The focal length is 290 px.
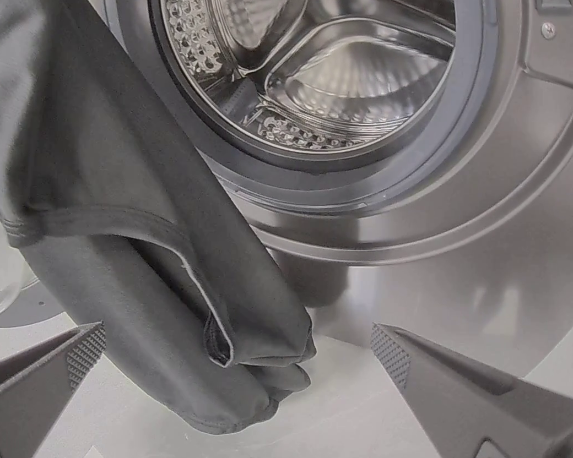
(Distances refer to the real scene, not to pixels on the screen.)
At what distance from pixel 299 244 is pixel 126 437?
491mm

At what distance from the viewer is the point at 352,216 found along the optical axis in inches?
10.30

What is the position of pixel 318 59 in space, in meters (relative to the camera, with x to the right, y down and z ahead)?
(0.064, -0.288, 0.441)

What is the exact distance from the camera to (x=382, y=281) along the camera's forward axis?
0.307m

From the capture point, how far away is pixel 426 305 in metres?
0.305

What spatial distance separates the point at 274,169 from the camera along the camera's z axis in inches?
12.68

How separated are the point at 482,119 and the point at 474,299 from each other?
0.187 m

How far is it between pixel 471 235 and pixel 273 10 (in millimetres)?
446

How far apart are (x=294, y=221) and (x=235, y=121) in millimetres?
153

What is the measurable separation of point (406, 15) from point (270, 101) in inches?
11.73

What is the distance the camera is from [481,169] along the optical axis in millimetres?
178

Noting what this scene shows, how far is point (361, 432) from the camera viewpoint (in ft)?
1.245

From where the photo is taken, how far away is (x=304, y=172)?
31.5cm

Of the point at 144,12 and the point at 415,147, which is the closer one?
the point at 415,147

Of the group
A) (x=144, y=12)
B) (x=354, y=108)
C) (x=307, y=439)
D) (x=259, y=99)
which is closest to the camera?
(x=144, y=12)

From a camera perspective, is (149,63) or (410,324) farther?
(410,324)

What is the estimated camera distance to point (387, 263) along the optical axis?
279 millimetres

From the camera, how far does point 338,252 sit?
306 millimetres

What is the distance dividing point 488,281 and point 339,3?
41.2 centimetres

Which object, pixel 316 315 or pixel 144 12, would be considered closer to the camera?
pixel 144 12

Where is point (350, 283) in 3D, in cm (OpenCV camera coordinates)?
(7.5, 6.4, 33.7)

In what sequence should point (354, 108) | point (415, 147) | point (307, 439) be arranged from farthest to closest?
point (354, 108), point (307, 439), point (415, 147)

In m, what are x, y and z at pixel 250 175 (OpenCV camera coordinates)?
(-0.038, -0.057, 0.305)
